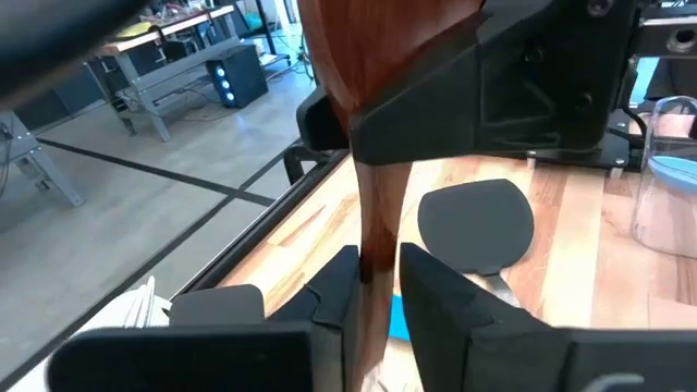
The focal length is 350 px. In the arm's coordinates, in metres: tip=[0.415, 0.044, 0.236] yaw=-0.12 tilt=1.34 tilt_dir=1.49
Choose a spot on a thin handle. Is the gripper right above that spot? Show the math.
Thin handle: pixel (375, 235)
Going straight down, the gripper lands at: (383, 260)
Gap right in the image: about -0.001 m
Gap up in the image: about -0.008 m (as if seen from straight overhead; perspective puts the point's pixel above the landing spot)
Image right, in the arm's axes = (cos(yaw), sin(yaw)) = (cos(-0.12), sin(-0.12)) = (0.993, -0.120)
Image up, in the arm's axes = (-sin(yaw), cos(yaw)) = (0.120, 0.993)
Move = gap right * image right + gap up * image up = -0.001 * (0.993, -0.120) + (-0.008) * (0.120, 0.993) = (-0.002, -0.008) m
Target = tip + move = (0.415, 0.044) + (-0.002, -0.008) = (0.413, 0.036) m
Length of the move = sqrt((-0.002)^2 + (-0.008)^2) = 0.008 m
Lined up (within 0.02 m)? 0.008 < 0.02, so yes
